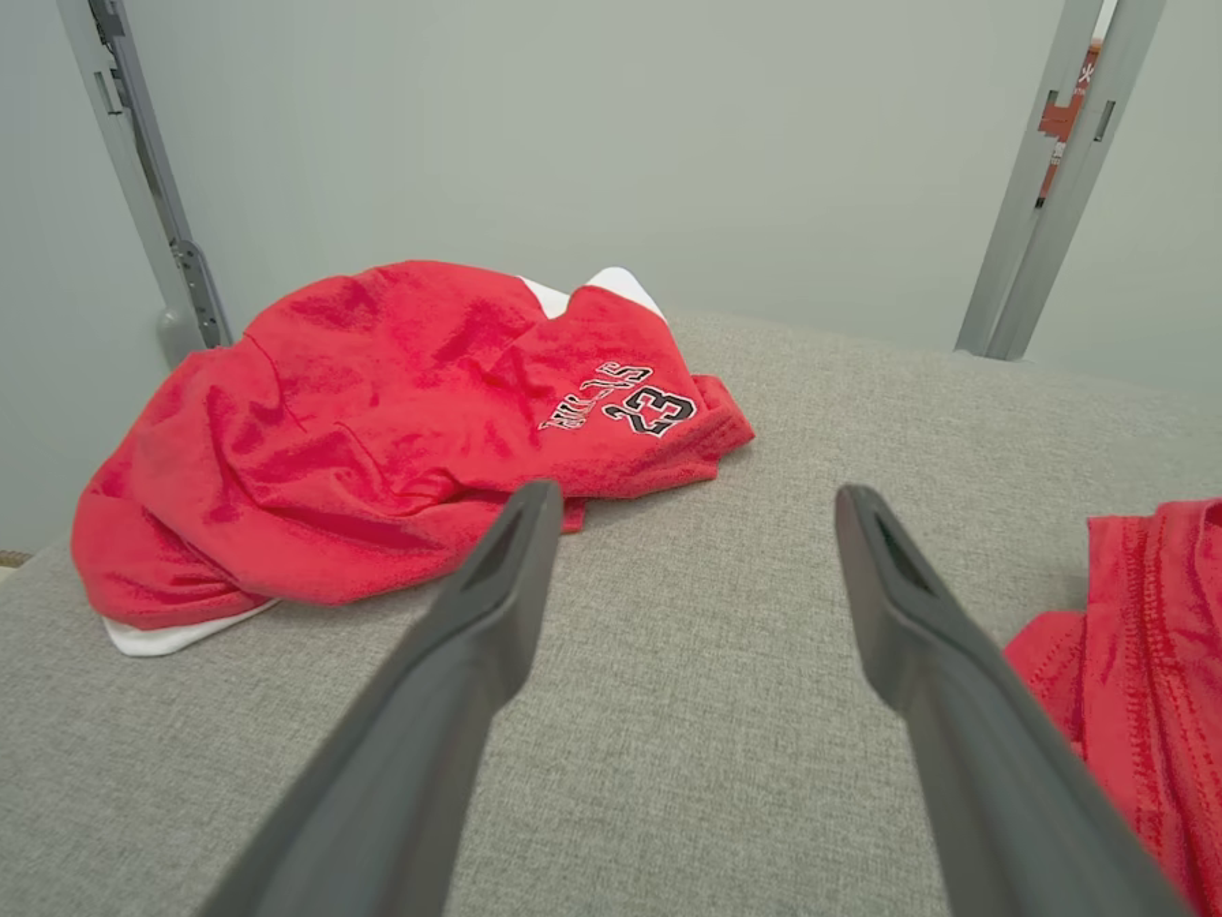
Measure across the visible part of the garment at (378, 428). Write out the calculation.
Actual span ~ 24.1 cm
Edges: (74, 529), (668, 332)
Apparent span = sqrt((668 - 74)**2 + (529 - 332)**2) = 626 px
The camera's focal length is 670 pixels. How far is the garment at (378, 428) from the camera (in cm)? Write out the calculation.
Depth = focal length * actual span / apparent span = 670 * 24.1 / 626 = 25.8 cm
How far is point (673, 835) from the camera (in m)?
0.174
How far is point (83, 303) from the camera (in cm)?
56.1
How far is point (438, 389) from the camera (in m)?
0.329
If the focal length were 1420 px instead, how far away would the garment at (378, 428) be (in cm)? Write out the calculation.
Depth = focal length * actual span / apparent span = 1420 * 24.1 / 626 = 54.7 cm
